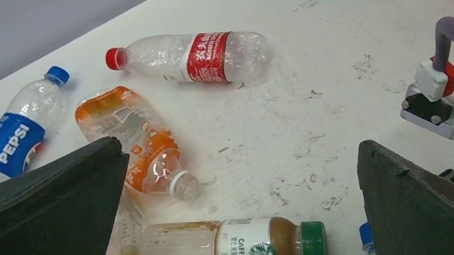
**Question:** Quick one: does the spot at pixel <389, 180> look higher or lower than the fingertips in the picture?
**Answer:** Lower

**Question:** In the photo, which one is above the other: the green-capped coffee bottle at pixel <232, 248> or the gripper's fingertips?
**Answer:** The gripper's fingertips

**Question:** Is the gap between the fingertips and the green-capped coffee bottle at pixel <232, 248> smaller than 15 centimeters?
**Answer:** No

